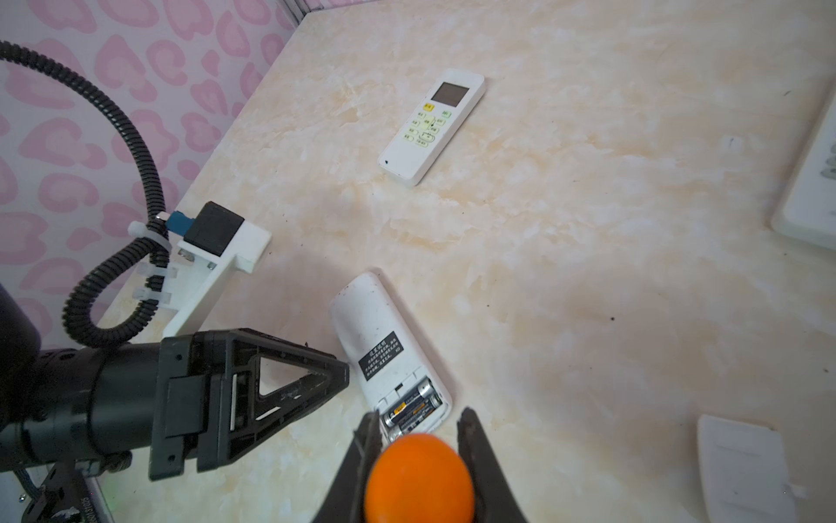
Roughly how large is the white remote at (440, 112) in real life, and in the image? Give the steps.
Actual span ≈ 13.2 cm
Opposite edges: (394, 175), (470, 72)
Span in pixels = √((470 − 394)² + (175 − 72)²) = 128 px
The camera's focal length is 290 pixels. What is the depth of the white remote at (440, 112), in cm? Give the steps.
Distance = focal length × actual span / span in pixels = 290 × 13.2 / 128 = 29.9 cm
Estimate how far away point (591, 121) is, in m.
0.254
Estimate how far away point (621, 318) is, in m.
0.193
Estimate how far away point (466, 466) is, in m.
0.069
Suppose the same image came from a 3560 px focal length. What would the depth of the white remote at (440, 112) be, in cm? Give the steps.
Distance = focal length × actual span / span in pixels = 3560 × 13.2 / 128 = 367.1 cm
